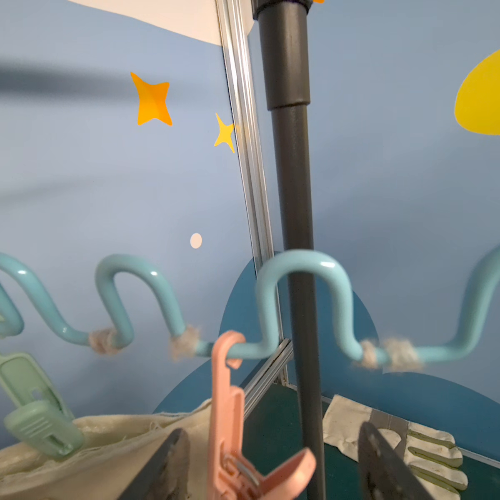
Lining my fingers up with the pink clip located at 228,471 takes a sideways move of 0.013 metres to the left.
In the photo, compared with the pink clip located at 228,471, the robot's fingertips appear higher.
